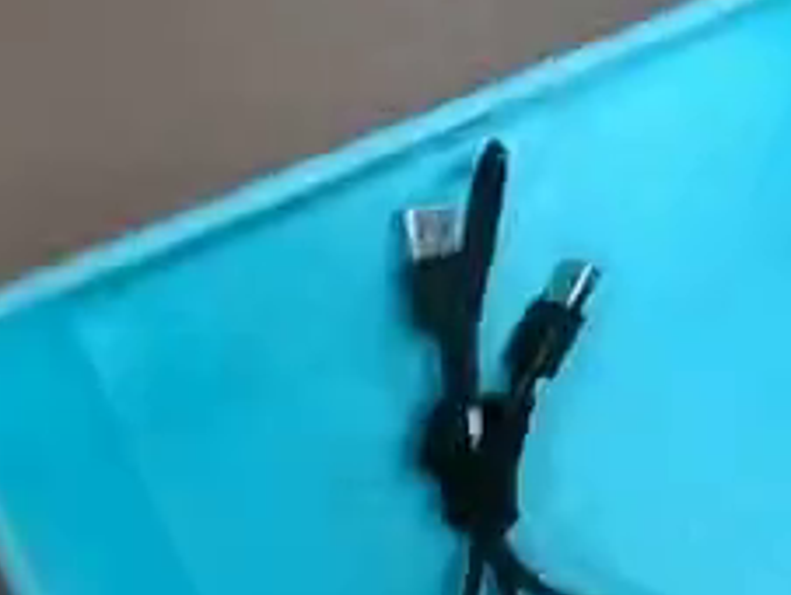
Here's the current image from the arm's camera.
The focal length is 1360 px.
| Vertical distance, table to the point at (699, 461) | 0.0 in |
